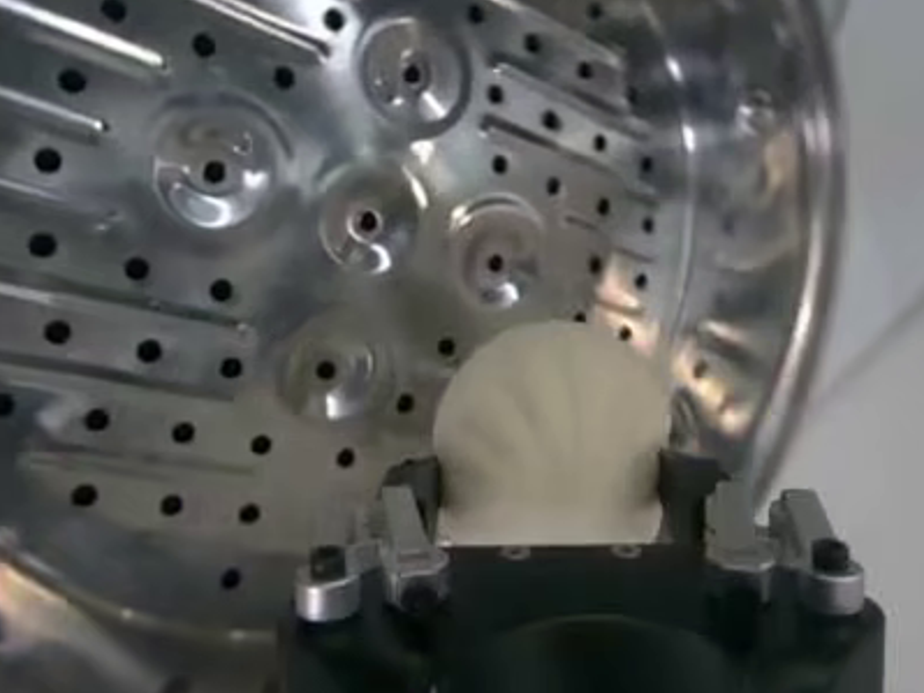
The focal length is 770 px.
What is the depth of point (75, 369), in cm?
21.8
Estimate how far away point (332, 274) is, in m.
0.253
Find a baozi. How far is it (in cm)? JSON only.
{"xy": [547, 432], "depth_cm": 23.1}
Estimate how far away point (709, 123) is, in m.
0.300
